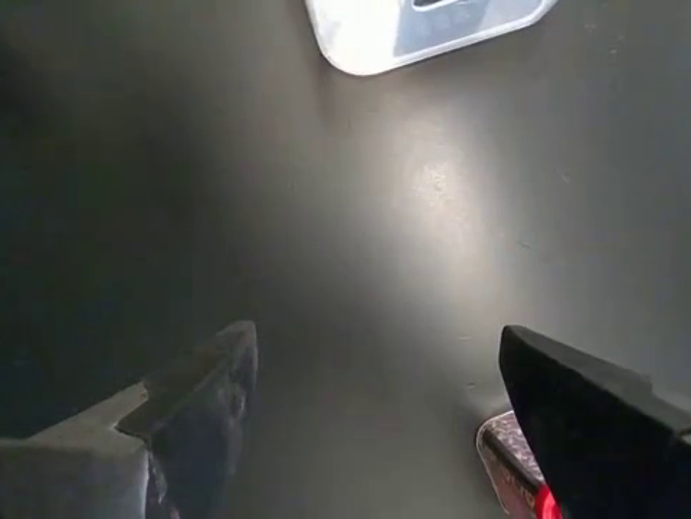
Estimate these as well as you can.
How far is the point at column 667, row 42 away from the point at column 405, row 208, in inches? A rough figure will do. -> Approx. 6 inches
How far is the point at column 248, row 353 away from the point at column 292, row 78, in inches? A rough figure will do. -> Approx. 7 inches
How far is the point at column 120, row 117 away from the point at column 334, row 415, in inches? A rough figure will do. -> Approx. 7 inches
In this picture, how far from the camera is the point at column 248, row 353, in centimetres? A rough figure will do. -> Approx. 11 centimetres
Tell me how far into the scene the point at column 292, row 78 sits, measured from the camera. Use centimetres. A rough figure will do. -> Approx. 24 centimetres
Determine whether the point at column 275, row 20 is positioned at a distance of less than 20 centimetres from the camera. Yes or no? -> No
